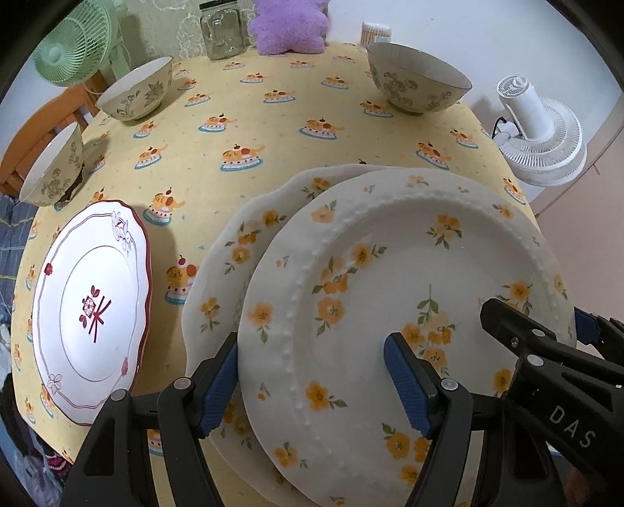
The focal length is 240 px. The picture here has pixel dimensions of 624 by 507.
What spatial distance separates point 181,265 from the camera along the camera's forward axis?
0.151m

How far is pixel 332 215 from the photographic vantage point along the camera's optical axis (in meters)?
0.120

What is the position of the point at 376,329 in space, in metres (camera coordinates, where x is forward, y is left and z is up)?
(0.123, -0.033, -0.030)

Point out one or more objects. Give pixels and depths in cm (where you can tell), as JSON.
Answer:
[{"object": "purple plush", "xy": [288, 25]}, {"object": "yellow cloth", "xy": [272, 129], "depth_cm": 20.1}, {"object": "glass jar", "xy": [224, 31]}, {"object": "red-rimmed white plate", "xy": [90, 307]}, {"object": "green fan", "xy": [74, 42]}]

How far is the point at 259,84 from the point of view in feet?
0.779

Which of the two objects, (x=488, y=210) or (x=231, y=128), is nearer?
(x=488, y=210)

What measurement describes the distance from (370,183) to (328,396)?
114 millimetres

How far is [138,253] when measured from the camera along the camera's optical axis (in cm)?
12.1

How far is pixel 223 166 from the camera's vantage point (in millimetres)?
183

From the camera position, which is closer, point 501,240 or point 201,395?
point 201,395

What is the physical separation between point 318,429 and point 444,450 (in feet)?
0.191

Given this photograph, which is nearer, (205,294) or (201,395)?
(201,395)

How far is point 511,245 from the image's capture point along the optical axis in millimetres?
112

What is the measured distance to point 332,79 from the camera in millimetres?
245

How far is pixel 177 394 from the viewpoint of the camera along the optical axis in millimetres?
65

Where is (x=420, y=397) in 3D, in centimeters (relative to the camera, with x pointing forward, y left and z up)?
(6.9, -3.7, -4.4)

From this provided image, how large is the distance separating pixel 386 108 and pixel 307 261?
236 mm

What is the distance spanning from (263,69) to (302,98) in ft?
0.410
